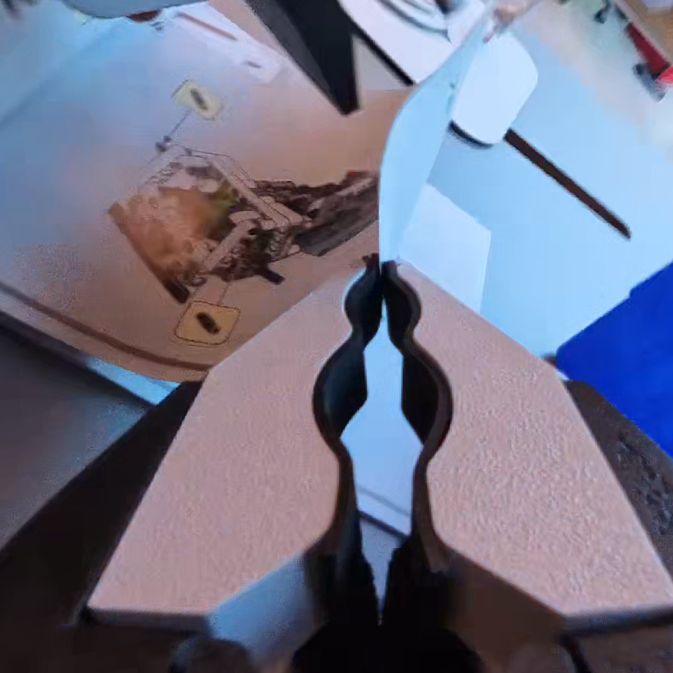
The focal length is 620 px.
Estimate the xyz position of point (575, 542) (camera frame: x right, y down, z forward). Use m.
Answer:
(0.028, 0.024, 0.069)

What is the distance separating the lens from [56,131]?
0.683 ft

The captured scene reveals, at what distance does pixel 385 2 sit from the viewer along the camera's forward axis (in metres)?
0.37

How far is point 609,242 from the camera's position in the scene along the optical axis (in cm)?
40.5

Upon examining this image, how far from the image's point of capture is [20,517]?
15.8 centimetres

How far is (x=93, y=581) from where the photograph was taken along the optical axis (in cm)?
7.0

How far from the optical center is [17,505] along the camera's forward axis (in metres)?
0.16

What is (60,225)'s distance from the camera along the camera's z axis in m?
0.19

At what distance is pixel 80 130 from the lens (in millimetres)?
213

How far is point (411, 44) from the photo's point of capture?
37.0cm
